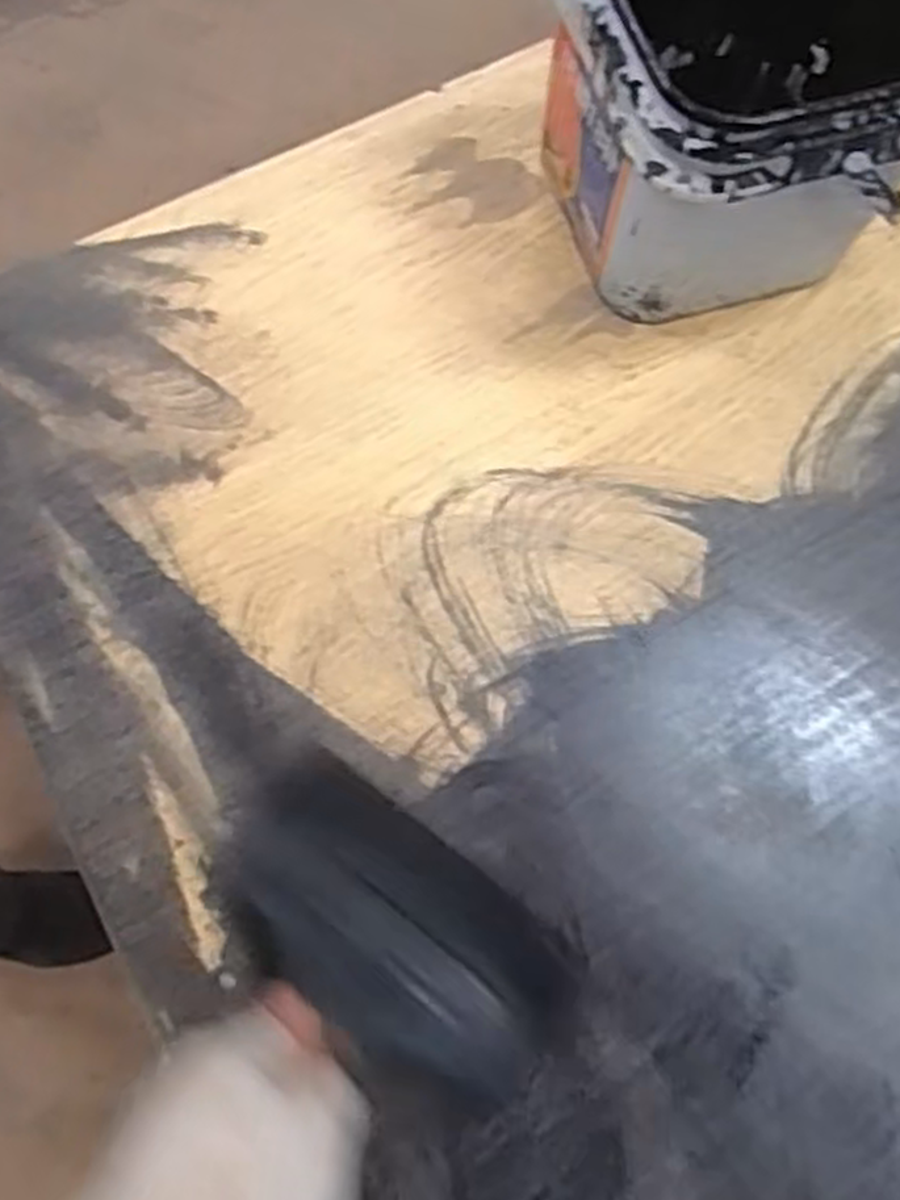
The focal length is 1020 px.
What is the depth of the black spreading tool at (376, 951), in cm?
51.1
